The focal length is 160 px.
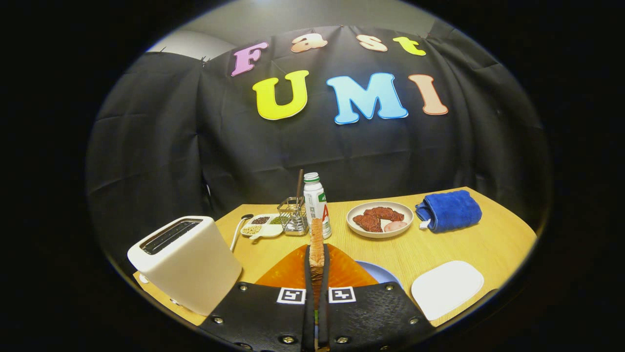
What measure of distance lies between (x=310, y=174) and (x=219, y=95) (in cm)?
91.2

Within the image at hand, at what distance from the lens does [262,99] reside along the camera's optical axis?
0.73 m

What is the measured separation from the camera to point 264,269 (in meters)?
0.30

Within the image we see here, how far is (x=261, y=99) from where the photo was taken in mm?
726

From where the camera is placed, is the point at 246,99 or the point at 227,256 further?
the point at 246,99

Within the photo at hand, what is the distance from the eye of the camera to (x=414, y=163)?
0.66 metres

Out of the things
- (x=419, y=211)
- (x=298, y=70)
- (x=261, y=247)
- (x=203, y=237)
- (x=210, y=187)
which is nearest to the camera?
(x=203, y=237)

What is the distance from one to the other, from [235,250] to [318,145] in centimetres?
60.1

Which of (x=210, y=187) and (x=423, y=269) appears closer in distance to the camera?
(x=423, y=269)

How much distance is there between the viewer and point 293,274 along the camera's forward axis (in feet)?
0.29

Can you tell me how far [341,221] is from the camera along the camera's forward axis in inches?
20.48

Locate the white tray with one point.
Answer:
[446, 288]

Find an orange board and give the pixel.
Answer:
[342, 271]

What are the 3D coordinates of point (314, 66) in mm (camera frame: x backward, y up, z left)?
(-647, 718, 12)

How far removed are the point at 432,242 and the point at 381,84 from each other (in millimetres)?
788

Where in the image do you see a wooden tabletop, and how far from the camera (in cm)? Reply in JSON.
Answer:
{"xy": [439, 244], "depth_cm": 28.1}

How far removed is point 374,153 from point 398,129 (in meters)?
0.18

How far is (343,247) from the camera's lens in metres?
0.38

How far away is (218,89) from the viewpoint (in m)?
0.72

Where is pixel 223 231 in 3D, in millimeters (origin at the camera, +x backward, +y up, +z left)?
(-504, -210, 351)
